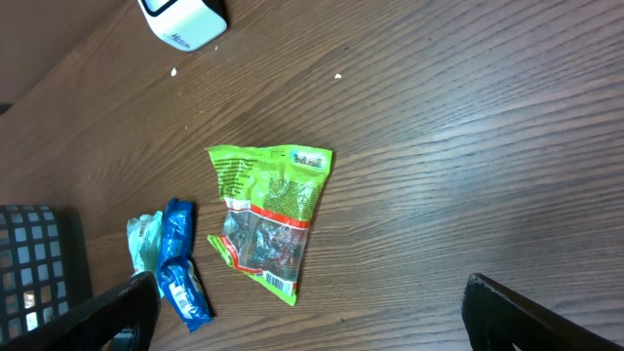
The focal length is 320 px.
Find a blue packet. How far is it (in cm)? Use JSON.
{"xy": [178, 282], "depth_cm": 44.0}
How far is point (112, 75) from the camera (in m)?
0.562
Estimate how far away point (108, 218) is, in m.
0.575
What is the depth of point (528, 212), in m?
0.264
